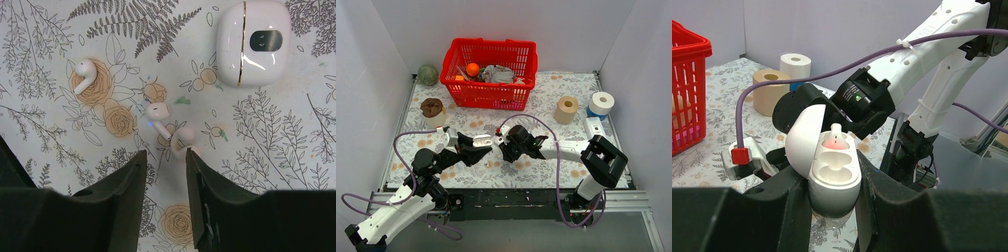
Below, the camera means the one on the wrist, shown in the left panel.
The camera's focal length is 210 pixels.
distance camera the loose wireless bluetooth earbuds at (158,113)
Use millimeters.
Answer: 157
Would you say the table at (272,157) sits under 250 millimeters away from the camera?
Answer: Yes.
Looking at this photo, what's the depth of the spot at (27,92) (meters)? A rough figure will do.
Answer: 0.19
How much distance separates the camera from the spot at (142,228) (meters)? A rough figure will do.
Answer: 0.19
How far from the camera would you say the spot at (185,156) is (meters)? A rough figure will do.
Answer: 0.17
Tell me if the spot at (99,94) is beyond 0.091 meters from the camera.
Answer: Yes.
